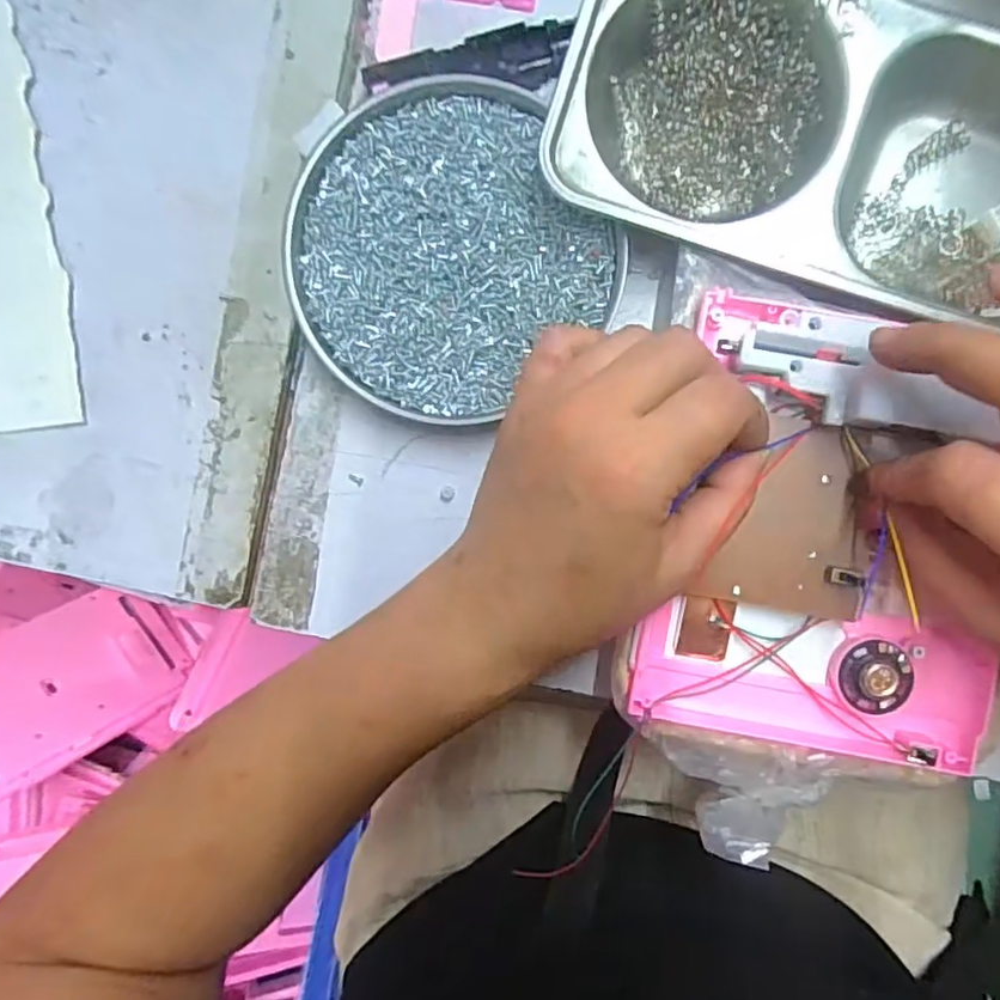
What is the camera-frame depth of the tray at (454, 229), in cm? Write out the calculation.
Edge pixels: (454, 75), (454, 426)
True size parallel to the image plane ≈ 14.5 cm
Size in the image = 426 − 75 = 351 px
Focal length ≈ 690 px
Distance from the camera = focal length × true size / size in the image = 690 × 14.5 / 351 = 28.5 cm
